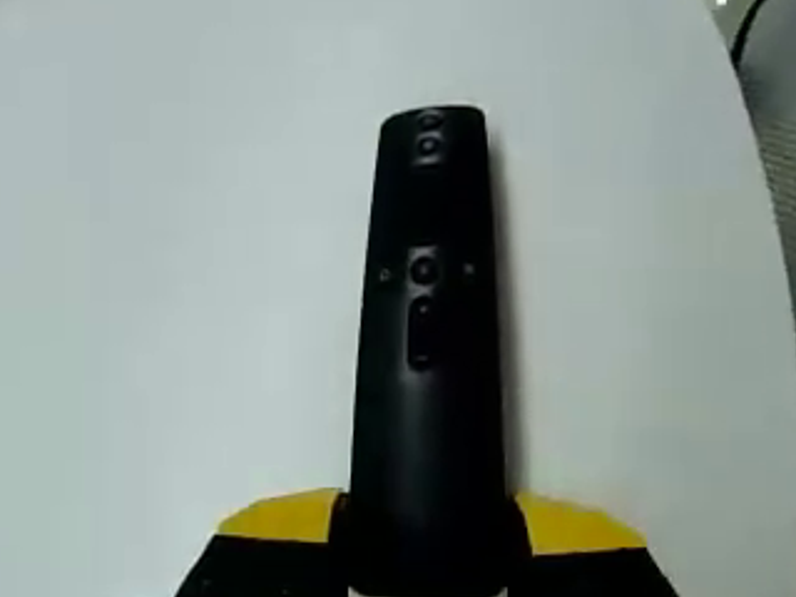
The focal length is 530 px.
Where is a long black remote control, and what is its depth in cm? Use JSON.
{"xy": [426, 511], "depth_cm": 10.5}
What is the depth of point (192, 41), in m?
0.246
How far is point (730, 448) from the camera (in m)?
0.127
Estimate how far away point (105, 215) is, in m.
0.185
